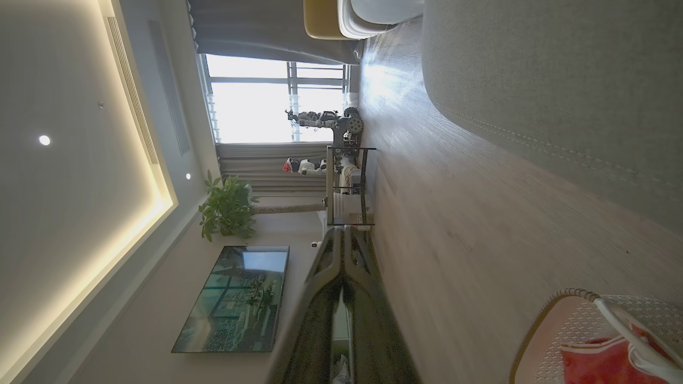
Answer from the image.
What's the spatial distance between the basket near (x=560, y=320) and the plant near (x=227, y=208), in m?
Around 3.29 meters.

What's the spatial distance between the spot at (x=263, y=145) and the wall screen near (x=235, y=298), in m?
Around 2.21 meters.

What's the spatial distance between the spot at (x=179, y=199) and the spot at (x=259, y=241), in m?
Around 1.35 meters.

